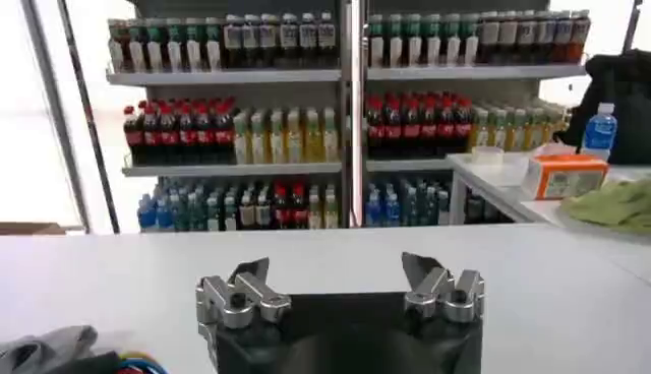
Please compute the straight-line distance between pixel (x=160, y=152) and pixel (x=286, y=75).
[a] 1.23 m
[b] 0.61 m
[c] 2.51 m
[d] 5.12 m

b

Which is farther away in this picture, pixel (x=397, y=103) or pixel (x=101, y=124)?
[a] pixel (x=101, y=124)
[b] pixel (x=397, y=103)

a

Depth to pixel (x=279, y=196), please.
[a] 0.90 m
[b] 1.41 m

b

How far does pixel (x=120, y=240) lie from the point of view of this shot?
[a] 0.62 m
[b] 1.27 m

a

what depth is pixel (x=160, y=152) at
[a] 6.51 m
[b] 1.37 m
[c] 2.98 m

b

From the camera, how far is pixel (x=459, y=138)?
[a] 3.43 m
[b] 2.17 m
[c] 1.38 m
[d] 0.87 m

c

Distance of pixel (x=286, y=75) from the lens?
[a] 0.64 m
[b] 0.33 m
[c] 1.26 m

c

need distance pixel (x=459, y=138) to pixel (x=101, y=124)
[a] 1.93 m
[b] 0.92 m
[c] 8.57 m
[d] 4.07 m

a

